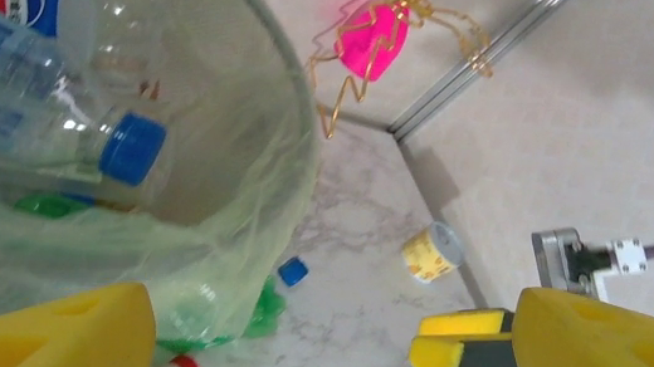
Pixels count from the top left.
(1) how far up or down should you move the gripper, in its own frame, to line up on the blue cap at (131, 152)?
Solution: Shift 3.7 centimetres down.
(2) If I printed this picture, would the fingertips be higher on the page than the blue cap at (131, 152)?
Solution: No.
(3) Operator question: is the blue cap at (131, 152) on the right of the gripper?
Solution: No
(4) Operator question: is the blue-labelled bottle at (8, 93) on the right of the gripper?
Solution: No
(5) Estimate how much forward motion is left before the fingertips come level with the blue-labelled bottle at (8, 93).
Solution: 12.2 centimetres more.
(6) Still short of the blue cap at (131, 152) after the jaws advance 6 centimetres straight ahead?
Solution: Yes
